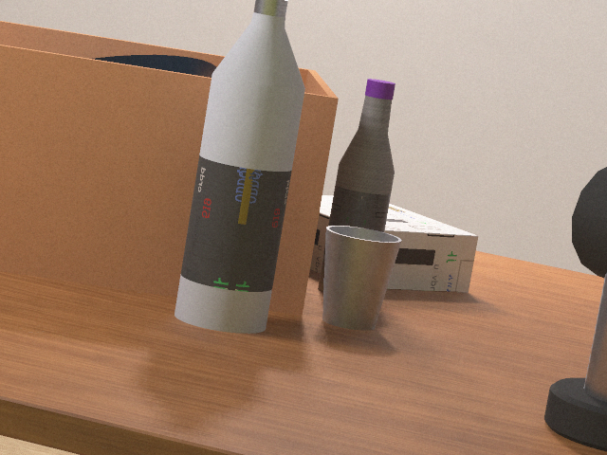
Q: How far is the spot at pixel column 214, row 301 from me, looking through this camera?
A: about 6.4 feet
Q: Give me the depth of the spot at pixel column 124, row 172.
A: about 6.7 feet
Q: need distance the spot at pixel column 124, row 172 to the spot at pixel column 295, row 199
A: about 0.6 feet
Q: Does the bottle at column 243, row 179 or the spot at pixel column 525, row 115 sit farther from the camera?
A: the spot at pixel column 525, row 115
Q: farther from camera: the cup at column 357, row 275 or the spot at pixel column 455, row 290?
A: the spot at pixel column 455, row 290
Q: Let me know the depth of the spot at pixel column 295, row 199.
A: about 6.8 feet
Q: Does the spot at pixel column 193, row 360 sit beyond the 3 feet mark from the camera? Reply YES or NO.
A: YES
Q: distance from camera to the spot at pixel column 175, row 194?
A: about 6.7 feet
